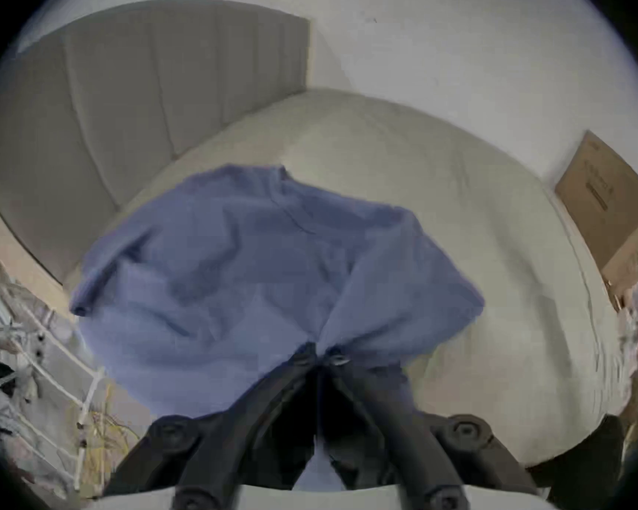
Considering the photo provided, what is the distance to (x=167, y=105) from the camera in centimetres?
24.8

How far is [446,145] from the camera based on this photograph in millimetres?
554

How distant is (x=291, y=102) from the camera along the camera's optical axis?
59.6 centimetres

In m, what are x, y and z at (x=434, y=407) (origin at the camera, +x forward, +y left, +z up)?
(0.140, -0.107, -0.139)

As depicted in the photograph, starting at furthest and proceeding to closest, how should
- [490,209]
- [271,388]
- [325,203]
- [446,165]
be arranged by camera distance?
[446,165] > [490,209] > [325,203] > [271,388]

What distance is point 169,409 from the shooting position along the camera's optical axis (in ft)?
0.368

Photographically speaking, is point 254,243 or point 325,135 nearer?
point 254,243

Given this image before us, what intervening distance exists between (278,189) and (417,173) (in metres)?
0.284

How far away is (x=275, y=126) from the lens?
432 mm

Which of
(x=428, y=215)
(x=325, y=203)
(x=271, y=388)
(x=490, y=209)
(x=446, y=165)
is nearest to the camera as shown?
(x=271, y=388)

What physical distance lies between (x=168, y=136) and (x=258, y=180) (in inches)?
9.04

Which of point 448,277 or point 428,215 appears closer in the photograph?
point 448,277

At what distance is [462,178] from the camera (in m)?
0.413

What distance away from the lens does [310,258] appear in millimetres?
211

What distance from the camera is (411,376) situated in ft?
0.519

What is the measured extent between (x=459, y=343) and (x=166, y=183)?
0.464 meters

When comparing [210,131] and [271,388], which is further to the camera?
[210,131]

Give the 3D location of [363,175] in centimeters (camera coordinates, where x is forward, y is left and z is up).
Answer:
(33.1, -7.3, 13.2)

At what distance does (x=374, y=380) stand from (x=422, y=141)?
656 mm

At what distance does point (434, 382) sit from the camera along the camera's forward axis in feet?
0.507

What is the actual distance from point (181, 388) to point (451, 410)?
0.797 ft

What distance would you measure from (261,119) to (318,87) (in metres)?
0.621

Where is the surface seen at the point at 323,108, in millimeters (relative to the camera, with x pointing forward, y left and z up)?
(570, -14, 467)
